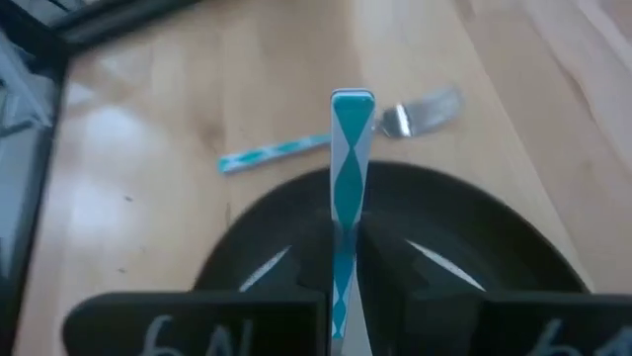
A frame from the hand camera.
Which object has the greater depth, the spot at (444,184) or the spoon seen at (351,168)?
The farther one is the spot at (444,184).
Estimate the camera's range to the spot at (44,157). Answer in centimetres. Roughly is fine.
Close to 38 centimetres.
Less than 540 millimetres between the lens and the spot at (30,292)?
Yes
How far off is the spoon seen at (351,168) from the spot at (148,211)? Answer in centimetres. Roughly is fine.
Somewhere around 28 centimetres.
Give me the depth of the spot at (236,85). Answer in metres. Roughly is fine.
Depth: 0.34 metres.
